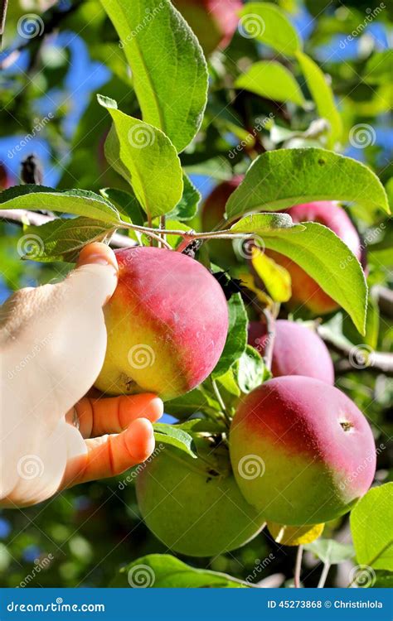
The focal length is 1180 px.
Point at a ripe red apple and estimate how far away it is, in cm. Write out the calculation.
Location: (162, 324)
Endpoints: (148, 391), (175, 252)
Size in pixels = sqrt((175 - 148)**2 + (391 - 252)**2) = 142 px
Actual size ~ 6.3 cm
Distance from the camera = focal length * actual size / size in pixels = 1180 * 6.3 / 142 = 52.4 cm
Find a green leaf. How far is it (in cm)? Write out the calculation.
Location: (304, 182)
Endpoints: (233, 192), (379, 180)
Size in pixels = sqrt((379 - 233)**2 + (192 - 180)**2) = 146 px
Actual size ~ 7.3 cm
Distance from the camera = focal length * actual size / size in pixels = 1180 * 7.3 / 146 = 59.0 cm
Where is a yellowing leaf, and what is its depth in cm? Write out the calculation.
Location: (294, 533)
Endpoints: (269, 532), (321, 533)
Size in pixels = sqrt((321 - 269)**2 + (533 - 532)**2) = 52 px
Actual size ~ 2.8 cm
Distance from the camera = focal length * actual size / size in pixels = 1180 * 2.8 / 52 = 63.5 cm
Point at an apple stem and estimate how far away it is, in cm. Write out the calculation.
Location: (269, 338)
Endpoints: (269, 310), (269, 370)
Size in pixels = 370 - 310 = 60 px
Actual size ~ 3.5 cm
Distance from the camera = focal length * actual size / size in pixels = 1180 * 3.5 / 60 = 68.8 cm
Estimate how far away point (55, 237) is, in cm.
54.6
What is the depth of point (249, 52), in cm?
91.0
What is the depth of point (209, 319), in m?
0.530
